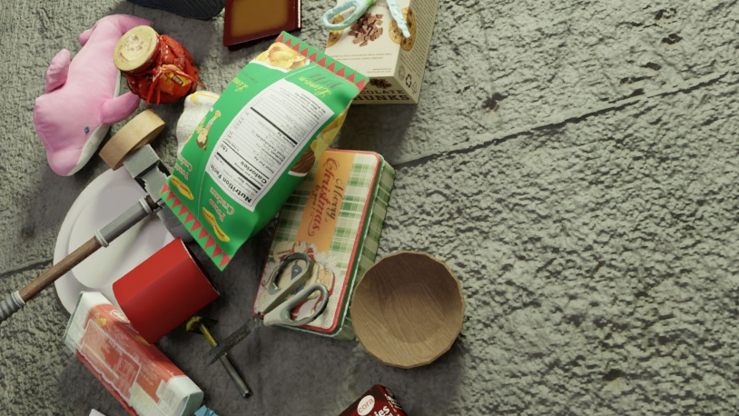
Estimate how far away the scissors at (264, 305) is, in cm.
88.9
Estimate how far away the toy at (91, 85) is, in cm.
119.4
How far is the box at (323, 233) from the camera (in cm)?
91.5
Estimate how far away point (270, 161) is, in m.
0.899
